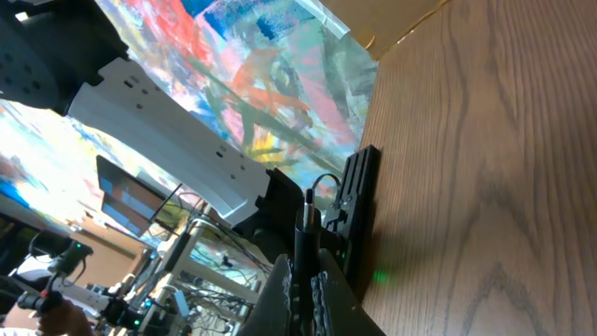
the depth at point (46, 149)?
approximately 2.191 metres
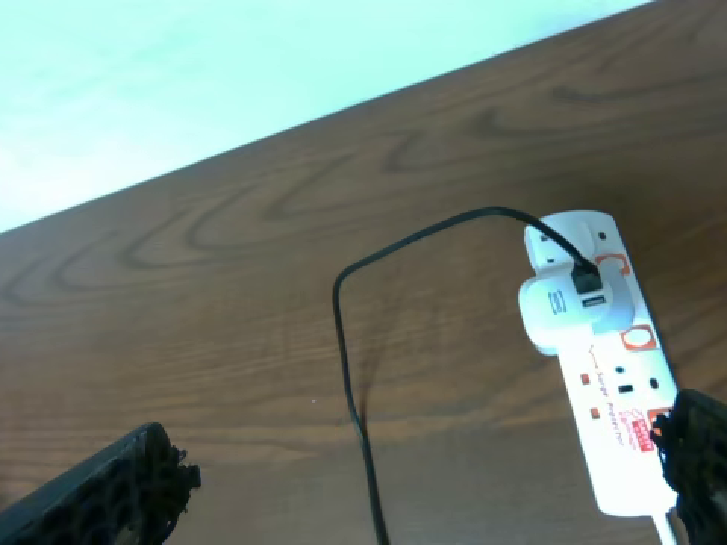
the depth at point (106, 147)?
approximately 0.567 metres
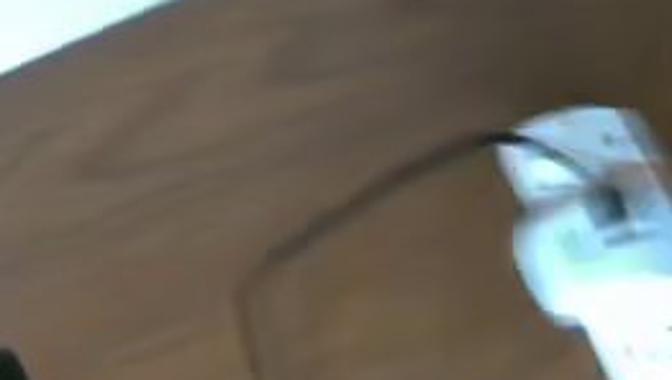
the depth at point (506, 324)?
approximately 0.422 metres
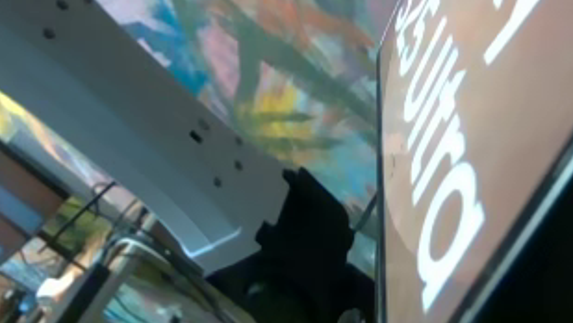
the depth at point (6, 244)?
approximately 2.208 metres
